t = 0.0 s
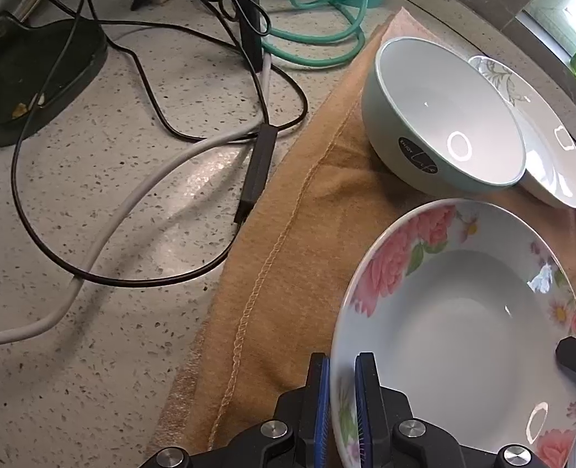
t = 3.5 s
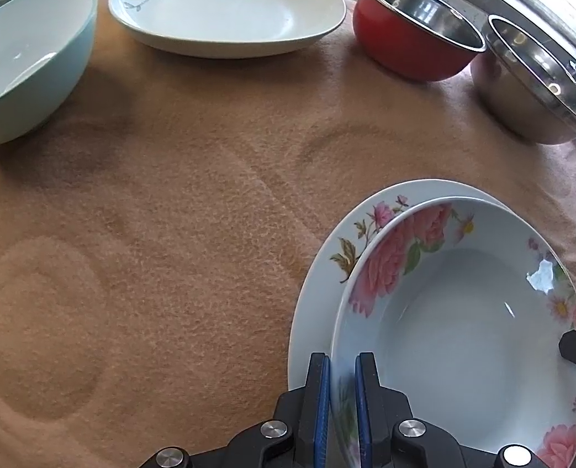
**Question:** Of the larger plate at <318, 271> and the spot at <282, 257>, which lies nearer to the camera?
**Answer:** the larger plate at <318, 271>

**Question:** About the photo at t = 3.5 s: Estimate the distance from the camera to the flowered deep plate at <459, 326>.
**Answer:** about 6 inches

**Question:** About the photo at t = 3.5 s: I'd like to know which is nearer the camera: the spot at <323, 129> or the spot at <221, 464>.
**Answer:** the spot at <221, 464>

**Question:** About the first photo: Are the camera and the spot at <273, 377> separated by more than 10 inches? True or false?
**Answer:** false

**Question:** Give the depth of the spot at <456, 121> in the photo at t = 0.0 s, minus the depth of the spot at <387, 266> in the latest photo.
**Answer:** 2 inches

